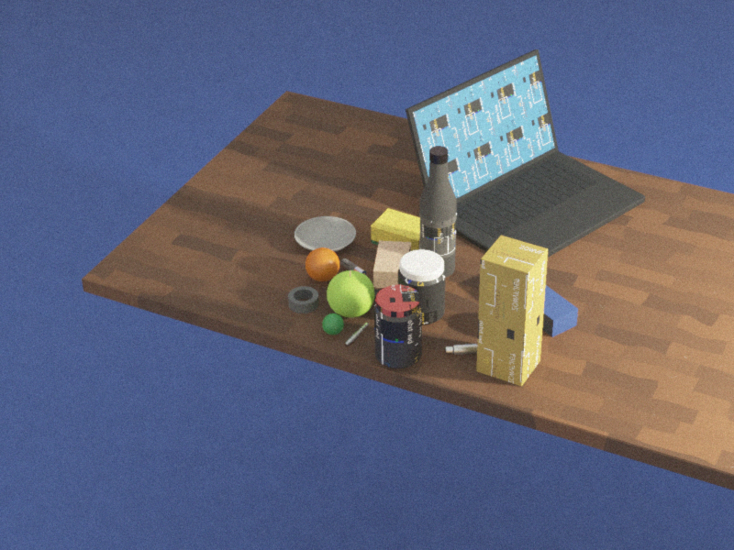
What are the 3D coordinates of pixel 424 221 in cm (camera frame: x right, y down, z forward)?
(9.4, -8.8, 237.5)

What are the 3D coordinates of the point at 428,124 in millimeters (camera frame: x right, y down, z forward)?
(106, -262, 2522)

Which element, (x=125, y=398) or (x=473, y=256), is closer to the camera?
(x=473, y=256)

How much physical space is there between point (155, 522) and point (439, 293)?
44.63 inches

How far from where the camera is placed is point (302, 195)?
8.668 feet

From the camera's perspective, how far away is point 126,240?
99.83 inches

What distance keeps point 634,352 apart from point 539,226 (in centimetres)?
35.2

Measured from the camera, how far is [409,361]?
2231mm

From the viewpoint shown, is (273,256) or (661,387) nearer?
(661,387)

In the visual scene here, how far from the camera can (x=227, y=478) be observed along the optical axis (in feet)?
10.643

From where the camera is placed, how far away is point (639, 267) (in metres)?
2.446

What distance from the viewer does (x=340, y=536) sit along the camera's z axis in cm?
309.7

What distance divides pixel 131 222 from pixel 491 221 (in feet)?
5.812

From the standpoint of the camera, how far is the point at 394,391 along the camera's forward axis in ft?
11.397

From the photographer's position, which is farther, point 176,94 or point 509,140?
point 176,94

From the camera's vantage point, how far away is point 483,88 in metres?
2.590

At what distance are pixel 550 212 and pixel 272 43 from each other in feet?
8.393

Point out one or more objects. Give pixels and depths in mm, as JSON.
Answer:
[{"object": "laptop", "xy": [513, 161], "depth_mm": 2662}, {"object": "box", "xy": [388, 262], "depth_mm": 2409}]
